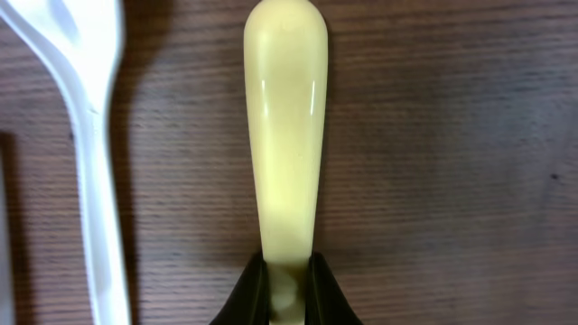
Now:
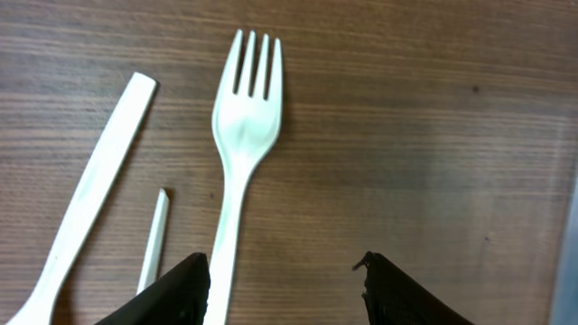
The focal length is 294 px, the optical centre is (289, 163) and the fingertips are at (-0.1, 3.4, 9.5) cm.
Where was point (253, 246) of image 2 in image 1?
[156, 207]
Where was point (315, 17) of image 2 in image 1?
out of view
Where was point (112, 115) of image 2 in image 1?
out of view
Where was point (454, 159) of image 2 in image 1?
[498, 39]
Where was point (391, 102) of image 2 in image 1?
out of view
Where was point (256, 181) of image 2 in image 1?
[137, 106]
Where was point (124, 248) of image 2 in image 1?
out of view
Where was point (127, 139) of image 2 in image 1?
out of view
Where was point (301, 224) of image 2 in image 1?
[224, 171]
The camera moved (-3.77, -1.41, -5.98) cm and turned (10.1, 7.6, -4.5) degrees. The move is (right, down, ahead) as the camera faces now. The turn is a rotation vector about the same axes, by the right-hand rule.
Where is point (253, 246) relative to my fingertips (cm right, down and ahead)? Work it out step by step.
Match in image 1: (156, 207)
Lens distortion: small
Without the rotation = (156, 207) rotated by (-10.1, -7.6, 4.5) degrees = (93, 254)
Disparity in x = 93 - 253 = -160 px
Pixels from centre = 93 - 289 = -196 px
Depth = (focal length · move right - pixels from centre · move ahead) / disparity = (294 · (-3.77) - (-196) · (-5.98)) / (-160) = (-1108.38 - 1172.08) / (-160) = -2280.46 / (-160) = 14.3 cm
Right of the camera = (x - centre x) · depth / focal length = (253 - 289) · 14.3 / 294 = -1.8 cm
Down from the camera = (y - centre y) · depth / focal length = (246 - 163) · 14.3 / 294 = 4.0 cm
Offset = (right, down, depth) - fingertips = (-1.8, 4.0, 14.3) - (-0.1, 3.4, 9.5) = (-1.7, 0.6, 4.8) cm
Between the fingers? no
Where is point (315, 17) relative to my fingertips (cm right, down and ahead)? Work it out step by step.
Match in image 1: out of view, so can't triangulate
Depth by eye ≈ 13.7 cm
Right of the camera = (x - centre x) · depth / focal length = (315 - 289) · 13.7 / 294 = 1.2 cm
Down from the camera = (y - centre y) · depth / focal length = (17 - 163) · 13.7 / 294 = -6.8 cm
Offset = (right, down, depth) - fingertips = (1.2, -6.8, 13.7) - (-0.1, 3.4, 9.5) = (1.3, -10.2, 4.2) cm
Between the fingers? no
